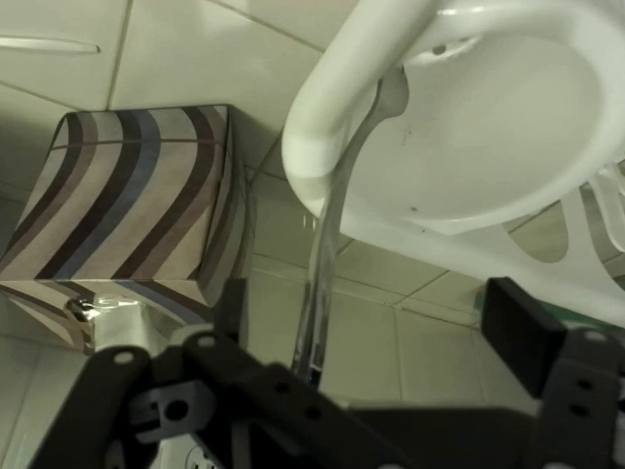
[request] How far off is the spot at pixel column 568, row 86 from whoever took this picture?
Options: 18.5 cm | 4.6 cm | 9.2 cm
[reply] 18.5 cm
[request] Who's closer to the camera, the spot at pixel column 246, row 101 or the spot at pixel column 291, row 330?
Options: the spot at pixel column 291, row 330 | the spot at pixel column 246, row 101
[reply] the spot at pixel column 246, row 101
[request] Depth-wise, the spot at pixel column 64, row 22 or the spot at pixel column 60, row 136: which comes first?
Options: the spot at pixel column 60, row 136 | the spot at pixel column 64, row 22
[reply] the spot at pixel column 64, row 22
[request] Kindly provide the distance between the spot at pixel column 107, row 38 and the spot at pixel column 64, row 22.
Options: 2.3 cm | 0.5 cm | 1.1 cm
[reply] 2.3 cm
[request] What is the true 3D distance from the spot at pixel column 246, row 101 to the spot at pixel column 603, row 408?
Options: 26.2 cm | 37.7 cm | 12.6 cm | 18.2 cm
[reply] 26.2 cm
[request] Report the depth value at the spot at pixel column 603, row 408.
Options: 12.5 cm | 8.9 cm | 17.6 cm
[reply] 8.9 cm
